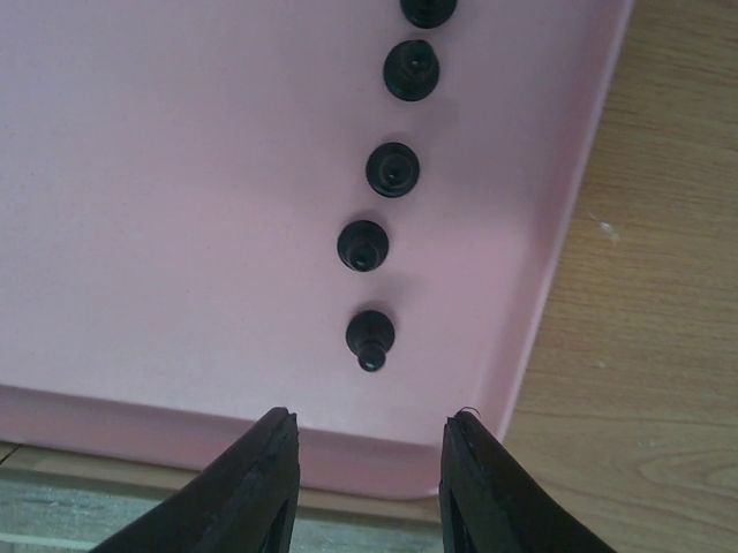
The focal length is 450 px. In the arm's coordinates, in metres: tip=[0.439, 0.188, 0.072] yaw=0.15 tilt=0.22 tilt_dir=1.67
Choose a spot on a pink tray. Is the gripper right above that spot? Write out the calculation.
Pink tray: at (188, 141)
Spot straight below the gripper: (374, 364)
Offset right in the picture ≈ -0.055 m
Offset up in the picture ≈ 0.064 m
Picture right, in the arm's axes = (cos(yaw), sin(yaw)) = (cos(0.15), sin(0.15)) = (0.989, 0.149)
Picture up, in the arm's axes = (-sin(yaw), cos(yaw)) = (-0.149, 0.989)
Move = offset right × picture right + offset up × picture up = -0.055 × (0.989, 0.149) + 0.064 × (-0.149, 0.989) = (-0.064, 0.055) m
New position = tip + move = (0.439, 0.188) + (-0.064, 0.055) = (0.375, 0.243) m
Distance to move = √((-0.064)² + 0.055²) = 0.084 m
Lined up (within 0.02 m)? 0.084 ≥ 0.02, so no
